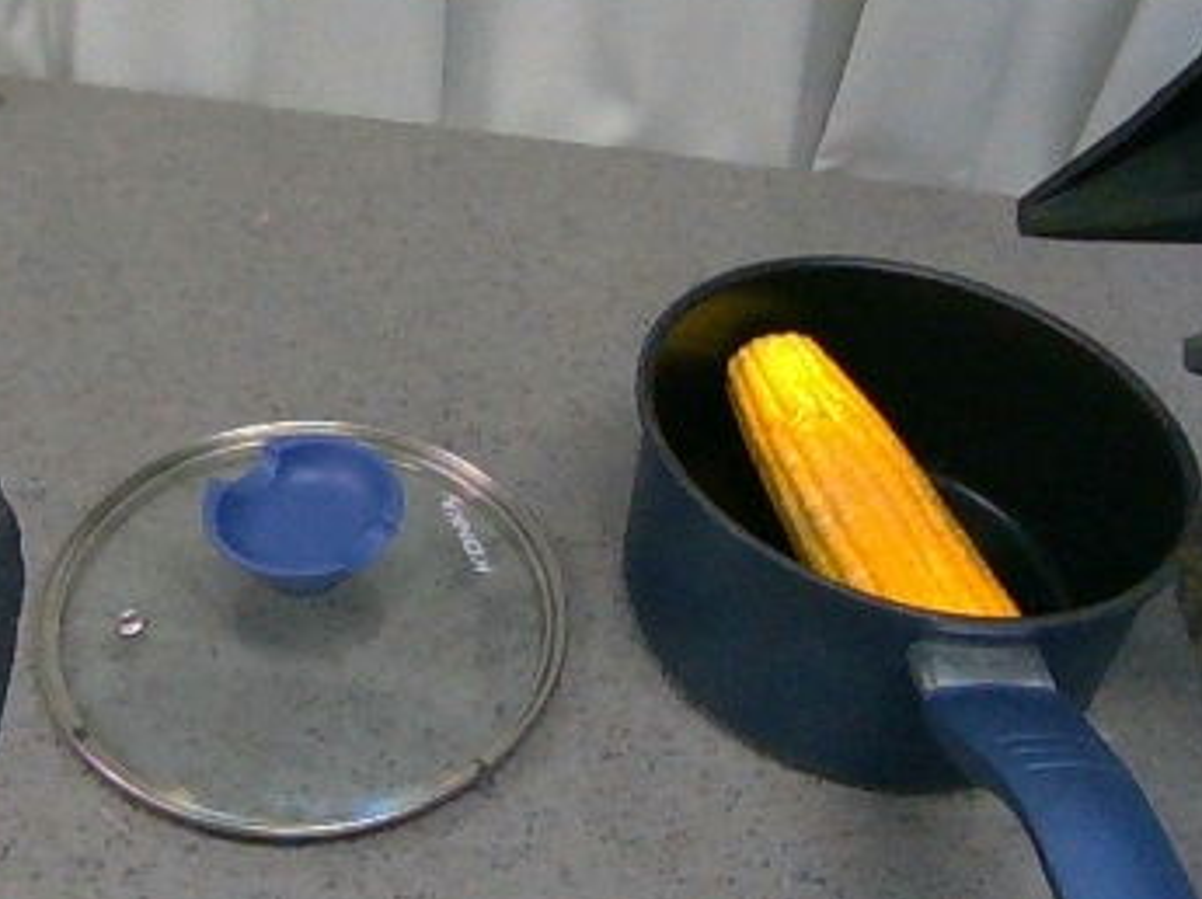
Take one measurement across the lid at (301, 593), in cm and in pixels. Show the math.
Real size ≈ 12.7 cm
Edge pixels: (301, 423), (301, 841)
Apparent size = 841 - 423 = 418 px
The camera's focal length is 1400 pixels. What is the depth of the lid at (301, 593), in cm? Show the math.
Depth = focal length · real size / apparent size = 1400 · 12.7 / 418 = 42.5 cm
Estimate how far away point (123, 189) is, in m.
0.675
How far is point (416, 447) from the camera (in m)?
0.522
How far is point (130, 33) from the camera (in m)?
0.746
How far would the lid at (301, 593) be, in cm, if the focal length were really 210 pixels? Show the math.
Depth = focal length · real size / apparent size = 210 · 12.7 / 418 = 6.4 cm
